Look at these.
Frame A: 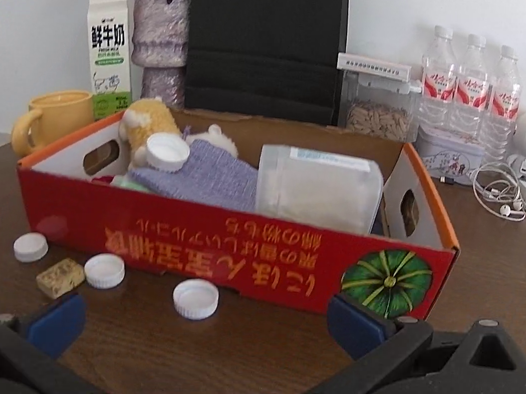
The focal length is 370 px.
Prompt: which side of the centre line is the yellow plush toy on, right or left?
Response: left

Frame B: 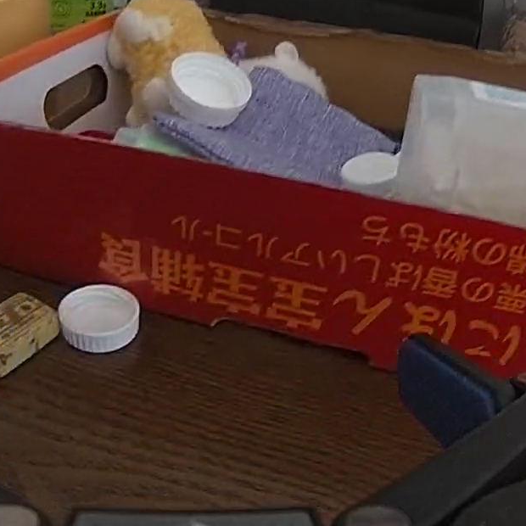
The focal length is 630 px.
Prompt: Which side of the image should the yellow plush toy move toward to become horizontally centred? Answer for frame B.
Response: right

